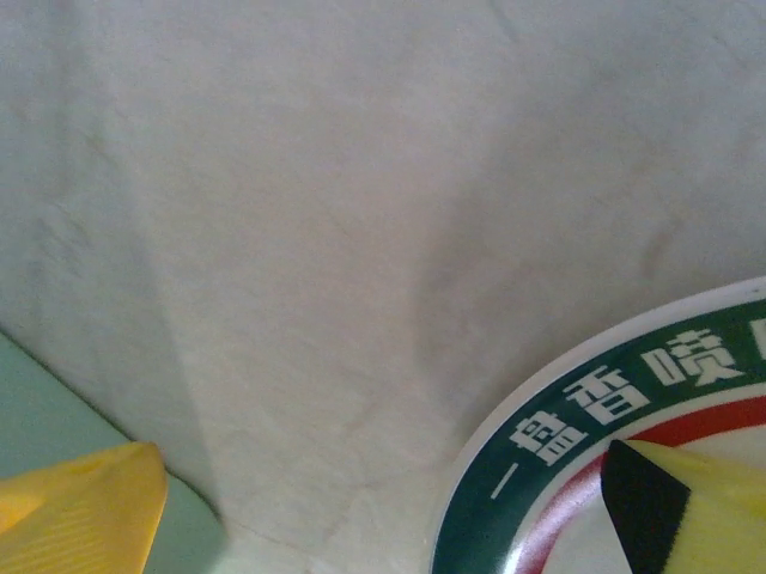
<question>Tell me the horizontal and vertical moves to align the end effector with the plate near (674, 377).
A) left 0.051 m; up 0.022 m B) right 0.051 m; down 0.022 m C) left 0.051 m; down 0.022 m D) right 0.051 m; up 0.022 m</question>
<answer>D)</answer>
